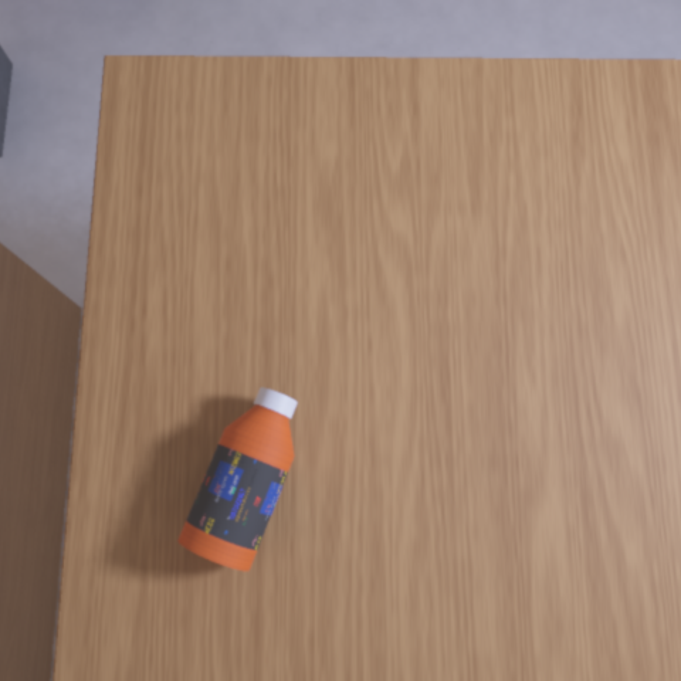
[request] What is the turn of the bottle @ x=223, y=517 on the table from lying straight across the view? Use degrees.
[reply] 69
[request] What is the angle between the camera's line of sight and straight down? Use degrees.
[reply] 13
